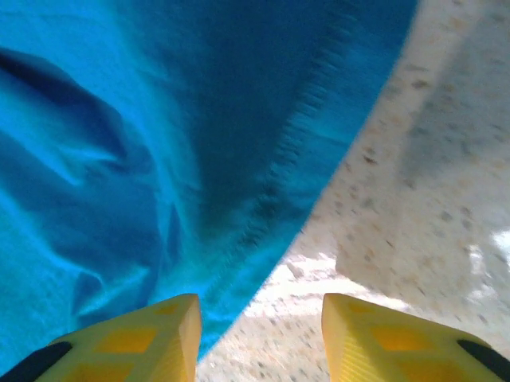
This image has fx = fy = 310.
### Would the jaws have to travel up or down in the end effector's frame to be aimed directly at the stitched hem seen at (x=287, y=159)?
up

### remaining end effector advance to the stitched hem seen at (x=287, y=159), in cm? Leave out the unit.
1.8

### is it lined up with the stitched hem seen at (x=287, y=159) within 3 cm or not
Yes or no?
No

